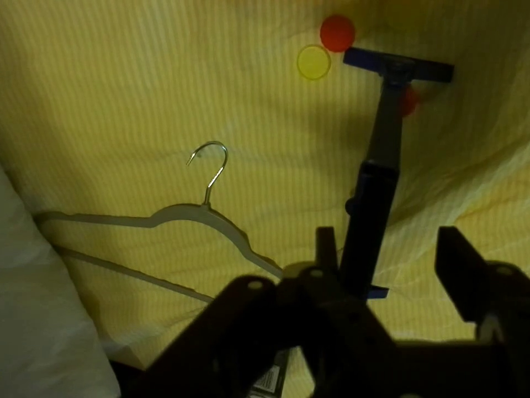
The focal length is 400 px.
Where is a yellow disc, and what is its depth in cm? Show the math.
Pixel: (313, 62)
Endpoints: (296, 62), (331, 62)
Apparent size = 331 - 296 = 35 px
Real size ≈ 3.3 cm
Distance from the camera = focal length × real size / apparent size = 400 × 3.3 / 35 = 37.7 cm
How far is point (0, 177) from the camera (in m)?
0.454
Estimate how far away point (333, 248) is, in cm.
14.6
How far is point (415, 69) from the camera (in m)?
0.361
